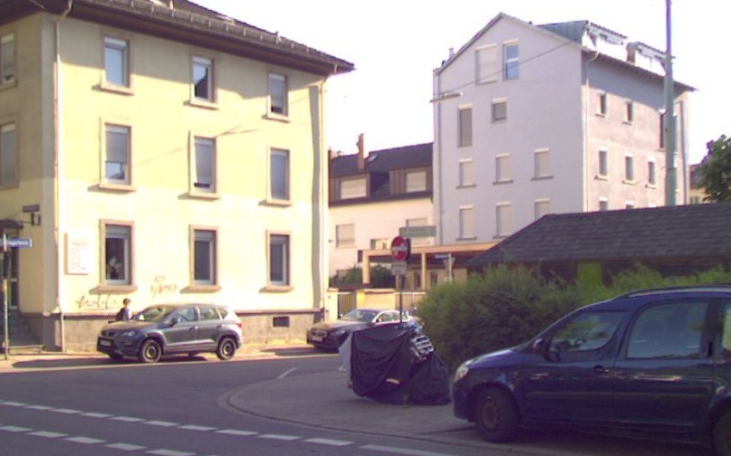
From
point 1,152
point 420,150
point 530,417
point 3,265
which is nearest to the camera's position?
point 530,417

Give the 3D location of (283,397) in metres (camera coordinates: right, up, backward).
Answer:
(-1.37, -2.71, -14.66)

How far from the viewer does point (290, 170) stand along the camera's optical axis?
32626 mm

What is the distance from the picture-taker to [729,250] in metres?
14.9

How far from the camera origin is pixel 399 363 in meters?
12.9

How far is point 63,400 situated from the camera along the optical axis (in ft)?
46.7

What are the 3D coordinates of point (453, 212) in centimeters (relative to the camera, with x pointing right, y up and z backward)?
(489, 85, -5204)

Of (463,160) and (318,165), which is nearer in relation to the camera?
(318,165)

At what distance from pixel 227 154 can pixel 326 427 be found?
67.0 ft

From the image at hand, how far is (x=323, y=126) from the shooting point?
34102mm

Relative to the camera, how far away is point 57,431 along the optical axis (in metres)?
10.6

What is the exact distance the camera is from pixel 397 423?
438 inches

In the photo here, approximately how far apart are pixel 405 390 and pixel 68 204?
16.3m

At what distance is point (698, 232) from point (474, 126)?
120 feet

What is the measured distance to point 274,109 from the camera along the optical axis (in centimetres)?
3324

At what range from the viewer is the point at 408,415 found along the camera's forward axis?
38.6ft

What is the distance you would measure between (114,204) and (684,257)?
1755cm

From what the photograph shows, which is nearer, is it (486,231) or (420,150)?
(486,231)

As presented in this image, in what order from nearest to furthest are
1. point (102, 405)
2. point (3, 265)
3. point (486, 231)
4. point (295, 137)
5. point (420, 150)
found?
point (102, 405), point (3, 265), point (295, 137), point (486, 231), point (420, 150)

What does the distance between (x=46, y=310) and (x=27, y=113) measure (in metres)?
5.64

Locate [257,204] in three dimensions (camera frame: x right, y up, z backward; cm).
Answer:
(-380, 82, -3139)

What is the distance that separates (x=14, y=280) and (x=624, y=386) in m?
22.0

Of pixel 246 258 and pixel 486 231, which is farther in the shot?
pixel 486 231
